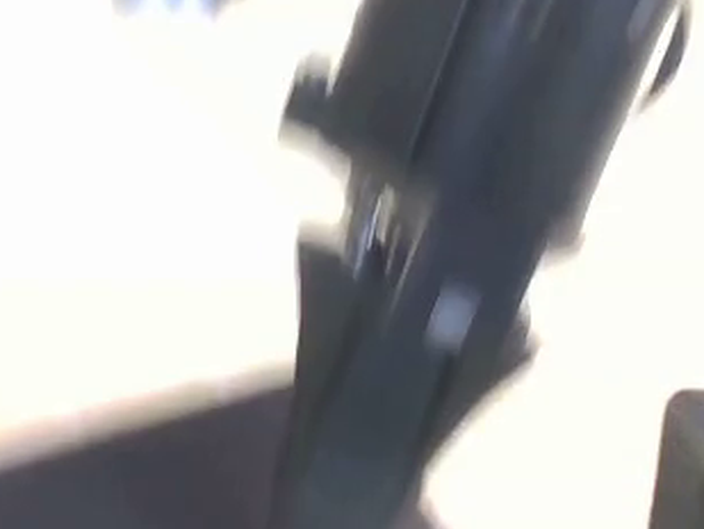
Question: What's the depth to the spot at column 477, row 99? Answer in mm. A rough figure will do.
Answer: 258 millimeters

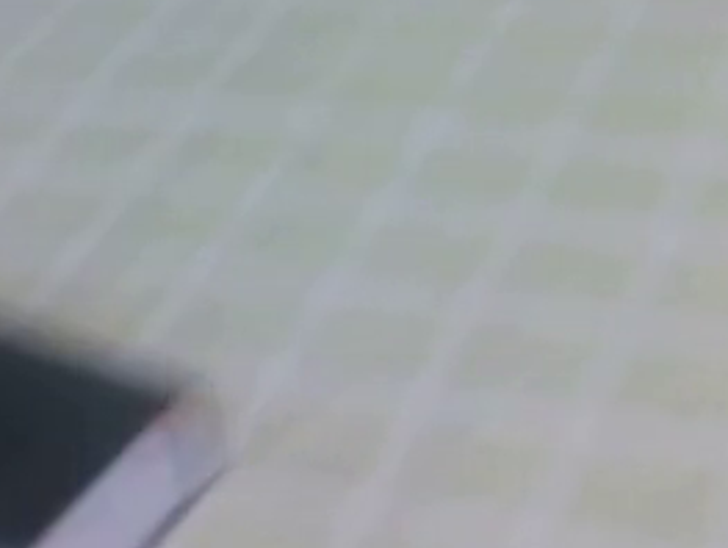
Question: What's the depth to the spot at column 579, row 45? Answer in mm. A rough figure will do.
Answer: 608 millimeters

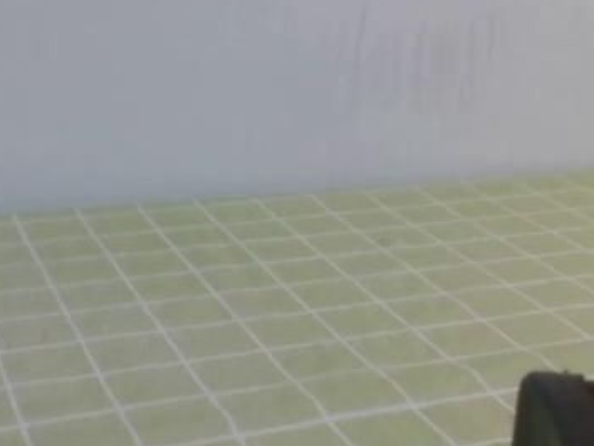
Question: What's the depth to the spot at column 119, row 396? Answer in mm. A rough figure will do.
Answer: 515 millimeters

